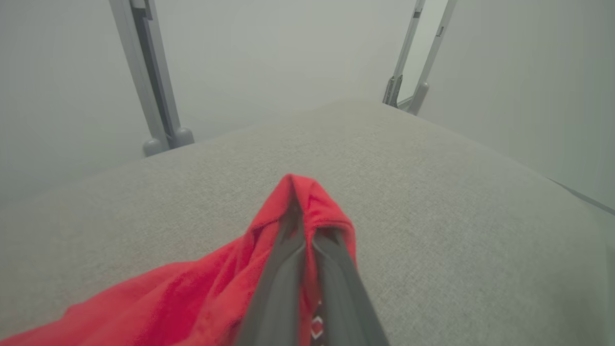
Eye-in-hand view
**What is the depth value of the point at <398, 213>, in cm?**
Around 26.7 centimetres.

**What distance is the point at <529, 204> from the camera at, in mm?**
Around 312 millimetres.

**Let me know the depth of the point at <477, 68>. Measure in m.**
Around 0.913 metres.

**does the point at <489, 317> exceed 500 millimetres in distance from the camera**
No.

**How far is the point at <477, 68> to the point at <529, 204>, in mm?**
Around 808 millimetres.

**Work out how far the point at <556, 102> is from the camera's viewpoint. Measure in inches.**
Around 29.7 inches.

